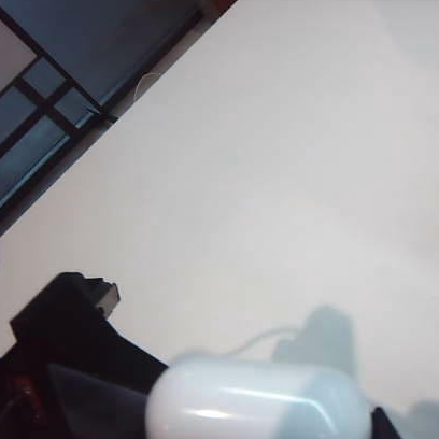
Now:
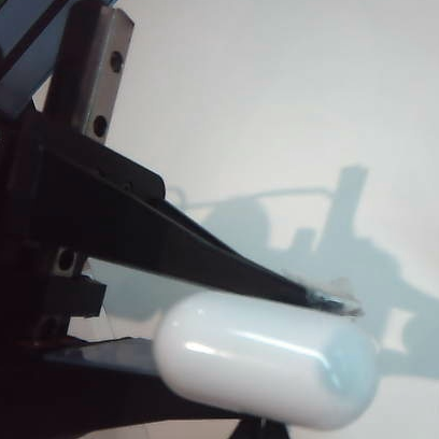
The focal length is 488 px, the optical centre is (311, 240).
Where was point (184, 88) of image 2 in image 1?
[126, 260]
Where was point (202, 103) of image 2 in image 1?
[146, 274]
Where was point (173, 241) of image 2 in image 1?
moved
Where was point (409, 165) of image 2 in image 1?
[347, 322]
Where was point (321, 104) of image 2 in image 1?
[261, 270]
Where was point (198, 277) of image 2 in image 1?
moved
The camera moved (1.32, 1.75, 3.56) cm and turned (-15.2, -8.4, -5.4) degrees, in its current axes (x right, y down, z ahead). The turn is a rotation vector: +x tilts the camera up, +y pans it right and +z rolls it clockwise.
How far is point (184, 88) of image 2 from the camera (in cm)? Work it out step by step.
Same point in image 1: (126, 260)
Lens distortion: small
With the camera's turn undone = (126, 260) rotated by (15.2, 8.4, 5.4) degrees = (205, 116)
Parallax in y = 116 - 88 = 28 px
Pixels from centre = 116 - 240 = -124 px
Depth = (focal length * move down - pixels from centre * move ahead) / parallax = (488 * 1.75 - (-124) * 3.56) / 28 = (854 - (-441.44)) / 28 = 1295.44 / 28 = 46.3 cm
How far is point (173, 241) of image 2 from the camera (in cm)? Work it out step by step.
Same point in image 1: it moved, so can't triangulate
Depth ~ 12.1 cm
